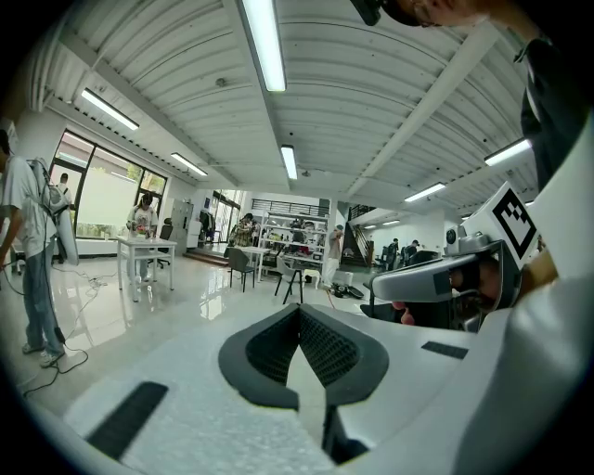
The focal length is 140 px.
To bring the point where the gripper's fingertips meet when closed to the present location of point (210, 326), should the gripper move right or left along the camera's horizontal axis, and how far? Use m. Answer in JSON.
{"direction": "left", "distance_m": 0.985}

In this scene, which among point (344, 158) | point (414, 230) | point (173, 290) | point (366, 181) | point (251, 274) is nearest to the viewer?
point (173, 290)

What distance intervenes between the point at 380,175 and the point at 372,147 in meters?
1.11

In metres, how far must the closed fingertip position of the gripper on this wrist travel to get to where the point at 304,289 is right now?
3.22

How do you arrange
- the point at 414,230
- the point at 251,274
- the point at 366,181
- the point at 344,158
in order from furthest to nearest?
1. the point at 414,230
2. the point at 251,274
3. the point at 366,181
4. the point at 344,158

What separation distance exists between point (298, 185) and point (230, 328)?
408.4 centimetres

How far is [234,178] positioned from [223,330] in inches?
170.46

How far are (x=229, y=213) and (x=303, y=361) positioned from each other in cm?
576.5

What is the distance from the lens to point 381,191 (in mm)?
3740

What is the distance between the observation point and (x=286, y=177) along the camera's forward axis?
11.592 ft

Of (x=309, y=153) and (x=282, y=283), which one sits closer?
(x=309, y=153)

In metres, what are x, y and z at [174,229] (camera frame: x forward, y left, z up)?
(3.608, 3.841, 0.193)

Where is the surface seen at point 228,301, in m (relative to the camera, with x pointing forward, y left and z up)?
(1.965, 1.069, -1.030)

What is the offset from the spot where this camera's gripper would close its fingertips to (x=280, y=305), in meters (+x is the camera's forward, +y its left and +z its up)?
(2.050, 0.273, -1.101)

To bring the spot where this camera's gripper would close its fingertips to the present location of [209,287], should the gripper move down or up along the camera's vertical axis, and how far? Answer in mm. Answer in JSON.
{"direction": "down", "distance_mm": 912}

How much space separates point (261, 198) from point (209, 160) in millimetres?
2450

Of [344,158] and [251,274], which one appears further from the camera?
[251,274]

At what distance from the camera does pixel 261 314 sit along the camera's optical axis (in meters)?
1.78

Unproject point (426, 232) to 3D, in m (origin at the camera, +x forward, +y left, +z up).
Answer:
(3.962, -4.624, 0.119)

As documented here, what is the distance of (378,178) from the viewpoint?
303.0cm

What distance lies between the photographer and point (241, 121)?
1820 millimetres

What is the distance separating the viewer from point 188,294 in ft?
5.92

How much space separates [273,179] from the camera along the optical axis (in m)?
4.07

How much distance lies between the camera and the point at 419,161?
200.3cm

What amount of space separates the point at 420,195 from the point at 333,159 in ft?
7.11

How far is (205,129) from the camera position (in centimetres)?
193.0
